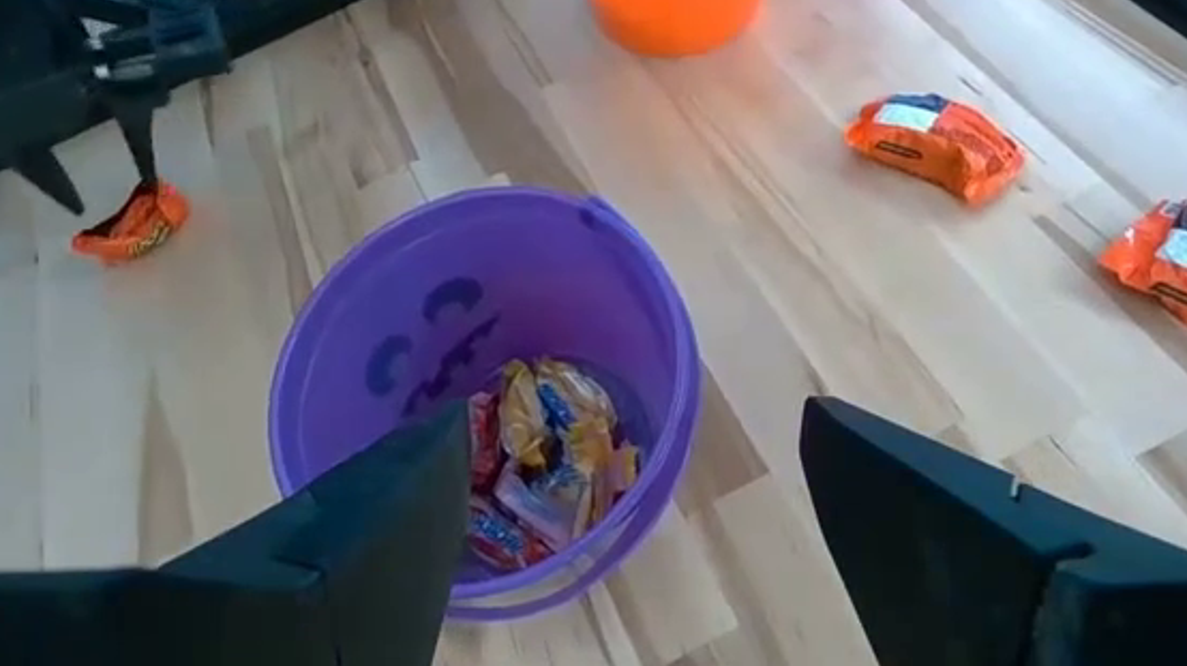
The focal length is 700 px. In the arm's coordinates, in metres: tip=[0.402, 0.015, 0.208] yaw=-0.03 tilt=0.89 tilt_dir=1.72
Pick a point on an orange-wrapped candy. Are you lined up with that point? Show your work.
Orange-wrapped candy: pixel (920, 133)
Going straight down, the gripper lands at: (722, 600)
Offset right in the picture: about 0.119 m
Offset up in the picture: about 0.213 m
Picture right, in the arm's axes = (cos(yaw), sin(yaw)) = (cos(-0.03), sin(-0.03)) = (1.000, -0.030)
Picture up, in the arm's axes = (-sin(yaw), cos(yaw)) = (0.030, 1.000)
Move = offset right * picture right + offset up * picture up = 0.119 * (1.000, -0.030) + 0.213 * (0.030, 1.000) = (0.125, 0.209) m
New position = tip + move = (0.402, 0.015) + (0.125, 0.209) = (0.527, 0.224) m
Length of the move = sqrt(0.125^2 + 0.209^2) = 0.244 m
Lined up (within 0.02 m)? 0.244 >= 0.02, so no
